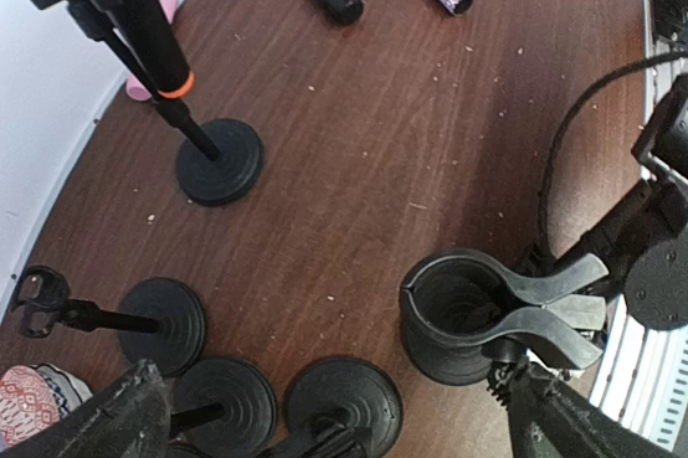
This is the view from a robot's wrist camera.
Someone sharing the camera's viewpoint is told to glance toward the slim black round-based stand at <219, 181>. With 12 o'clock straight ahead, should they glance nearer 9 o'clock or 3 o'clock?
9 o'clock
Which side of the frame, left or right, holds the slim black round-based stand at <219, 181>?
left
